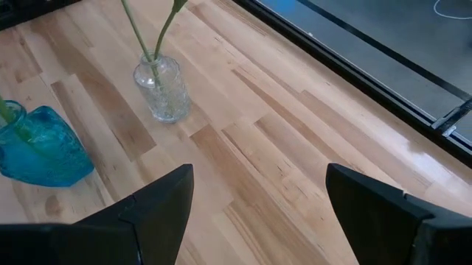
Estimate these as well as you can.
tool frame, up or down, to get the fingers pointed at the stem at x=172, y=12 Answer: up
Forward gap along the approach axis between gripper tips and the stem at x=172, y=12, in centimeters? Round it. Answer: roughly 18 centimeters
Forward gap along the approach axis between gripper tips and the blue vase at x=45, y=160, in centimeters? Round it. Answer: roughly 14 centimeters
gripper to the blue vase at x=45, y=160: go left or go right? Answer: left
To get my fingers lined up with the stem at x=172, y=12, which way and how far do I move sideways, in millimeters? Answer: 80 millimeters left
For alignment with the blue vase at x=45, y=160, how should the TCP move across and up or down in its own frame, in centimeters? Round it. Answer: 23 centimeters left, then 7 centimeters down
